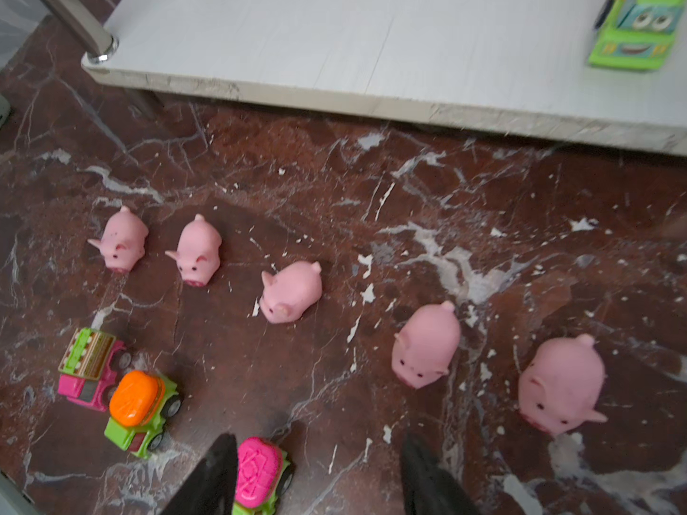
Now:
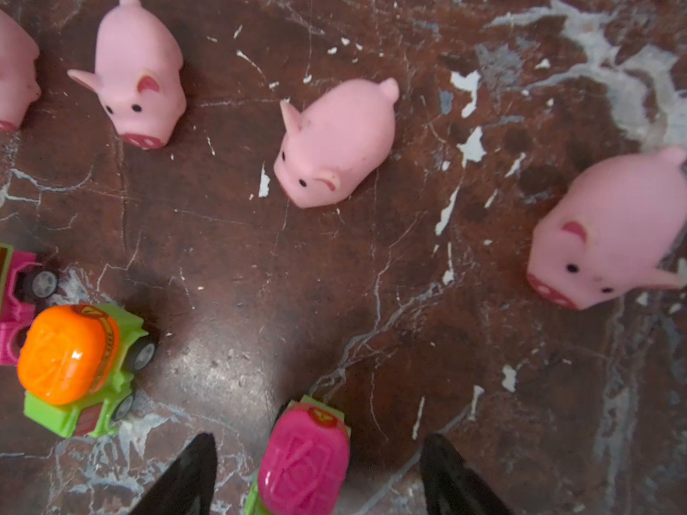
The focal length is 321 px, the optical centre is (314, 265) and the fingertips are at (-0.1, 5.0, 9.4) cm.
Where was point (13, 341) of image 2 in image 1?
[102, 393]
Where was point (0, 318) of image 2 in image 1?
[100, 377]
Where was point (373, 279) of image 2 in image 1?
[311, 367]
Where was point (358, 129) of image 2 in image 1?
[299, 286]
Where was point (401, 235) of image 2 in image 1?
[328, 341]
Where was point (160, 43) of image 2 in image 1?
[211, 238]
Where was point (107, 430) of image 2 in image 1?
[144, 454]
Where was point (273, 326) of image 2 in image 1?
[251, 394]
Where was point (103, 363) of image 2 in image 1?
[153, 404]
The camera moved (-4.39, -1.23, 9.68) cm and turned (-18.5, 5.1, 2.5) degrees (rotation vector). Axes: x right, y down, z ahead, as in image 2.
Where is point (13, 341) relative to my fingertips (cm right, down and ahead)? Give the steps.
Match in image 1: (102, 393)
Lens distortion: small
Corrected for the turn = (102, 393) rotated by (18.5, -5.1, -2.5) degrees = (81, 297)
Shift in x = 81 − 13 = 68 px
Pixels from centre = 81 − 314 = -233 px
Depth = (focal length × move right − pixels from centre × move ahead) ÷ shift = (321 × (-4.39) − (-233) × 9.68) ÷ 68 = (-1409.19 − (-2255.44)) ÷ 68 = 846.25 ÷ 68 = 12.4 cm
Right of the camera ≈ -11.7 cm
Down from the camera ≈ 2.7 cm
Offset = (right, down, depth) − fingertips = (-11.7, 2.7, 12.4) − (-0.1, 5.0, 9.4) = (-11.6, -2.3, 3.0) cm
Would closing now pinch that exact spot? no
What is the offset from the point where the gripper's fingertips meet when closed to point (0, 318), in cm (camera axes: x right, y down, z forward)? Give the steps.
Match in image 1: (100, 377)
Lens distortion: small
Corrected for the turn = (100, 377) rotated by (18.5, -5.1, -2.5) degrees = (74, 282)
Shift in x = 74 − 0 = 74 px
Pixels from centre = 74 − 314 = -240 px
Depth = (focal length × move right − pixels from centre × move ahead) ÷ shift = (321 × (-4.39) − (-240) × 9.68) ÷ 74 = (-1409.19 − (-2323.2)) ÷ 74 = 914.01 ÷ 74 = 12.4 cm
Right of the camera = (x − centre x) × depth ÷ focal length = (0 − 314) × 12.4 ÷ 321 = -12.1 cm
Down from the camera = (y − centre y) × depth ÷ focal length = (318 − 265) × 12.4 ÷ 321 = 2.0 cm
Offset = (right, down, depth) − fingertips = (-12.1, 2.0, 12.4) − (-0.1, 5.0, 9.4) = (-12.0, -3.0, 3.0) cm
Would closing now pinch that exact spot? no
